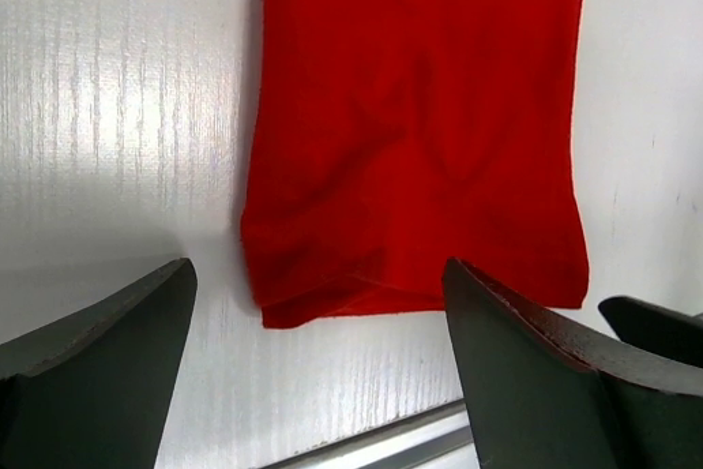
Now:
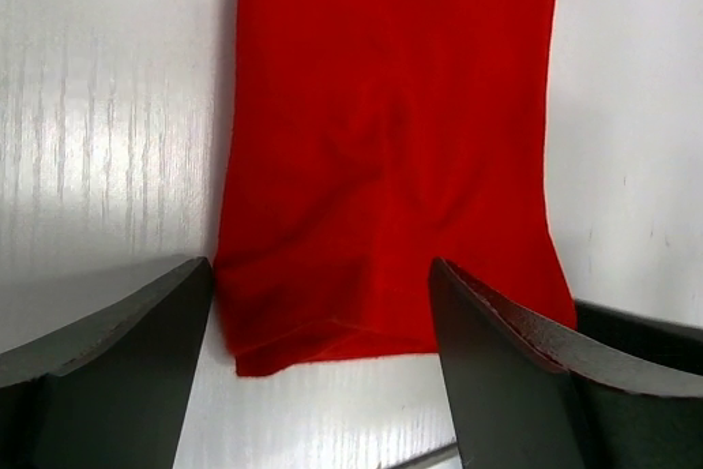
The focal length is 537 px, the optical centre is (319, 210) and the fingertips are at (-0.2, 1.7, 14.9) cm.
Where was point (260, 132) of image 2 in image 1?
[287, 93]
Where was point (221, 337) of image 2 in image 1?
[248, 289]
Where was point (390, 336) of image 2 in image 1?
[411, 292]
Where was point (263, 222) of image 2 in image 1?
[289, 181]
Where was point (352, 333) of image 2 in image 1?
[374, 288]
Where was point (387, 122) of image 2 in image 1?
[411, 83]
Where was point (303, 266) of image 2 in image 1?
[327, 223]
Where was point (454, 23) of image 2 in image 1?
out of view
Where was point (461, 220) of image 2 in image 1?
[483, 180]
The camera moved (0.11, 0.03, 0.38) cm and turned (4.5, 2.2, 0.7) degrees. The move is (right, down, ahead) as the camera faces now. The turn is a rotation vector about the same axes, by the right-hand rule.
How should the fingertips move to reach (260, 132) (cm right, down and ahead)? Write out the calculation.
Same point in image 1: (287, 93)
Lens distortion: small
Without the rotation = (287, 93) rotated by (-4.5, -2.2, -0.7) degrees = (266, 137)
Parallax in x = 266 − 260 = 6 px, too small to triangulate
Depth by eye ≈ 14.4 cm
Right of the camera = (x − centre x) × depth ÷ focal length = (260 − 319) × 14.4 ÷ 537 = -1.6 cm
Down from the camera = (y − centre y) × depth ÷ focal length = (132 − 210) × 14.4 ÷ 537 = -2.1 cm
From the fingertips = (right, down, depth) − fingertips = (-1.6, -2.1, 14.4) − (-0.2, 1.7, 14.9) = (-1.4, -3.8, -0.5) cm
Would closing now pinch that exact spot? no
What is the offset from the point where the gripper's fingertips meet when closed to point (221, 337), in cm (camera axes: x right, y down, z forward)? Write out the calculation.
Same point in image 1: (248, 289)
Lens distortion: small
Without the rotation = (248, 289) rotated by (-4.5, -2.2, -0.7) degrees = (227, 334)
Parallax in x = 227 − 221 = 6 px, too small to triangulate
Depth by eye ≈ 15.3 cm
Right of the camera = (x − centre x) × depth ÷ focal length = (221 − 319) × 15.3 ÷ 537 = -2.8 cm
Down from the camera = (y − centre y) × depth ÷ focal length = (337 − 210) × 15.3 ÷ 537 = 3.6 cm
From the fingertips = (right, down, depth) − fingertips = (-2.8, 3.6, 15.3) − (-0.2, 1.7, 14.9) = (-2.6, 1.9, 0.4) cm
Would closing now pinch that exact spot? maybe
